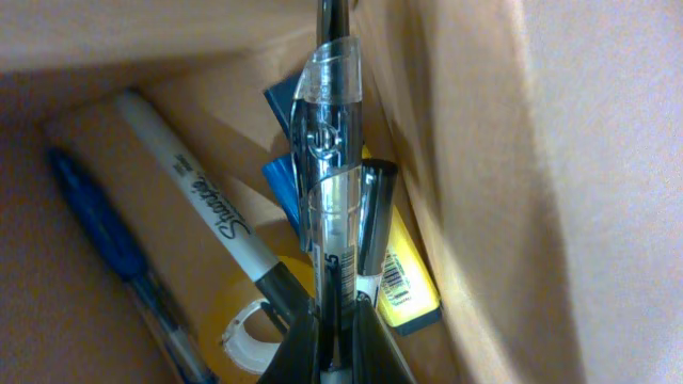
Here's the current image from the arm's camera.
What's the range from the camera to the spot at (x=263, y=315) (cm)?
Depth: 15.0 centimeters.
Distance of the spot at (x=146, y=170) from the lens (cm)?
The camera is 14.0 centimeters from the spot at (x=146, y=170).
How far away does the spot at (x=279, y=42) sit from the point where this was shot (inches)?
Maybe 5.2 inches.
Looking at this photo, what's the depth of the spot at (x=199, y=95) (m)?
Approximately 0.135 meters.
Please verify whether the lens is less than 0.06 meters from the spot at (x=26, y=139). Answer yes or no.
no
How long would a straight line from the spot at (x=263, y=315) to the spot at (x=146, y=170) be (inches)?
Estimated: 3.1 inches.
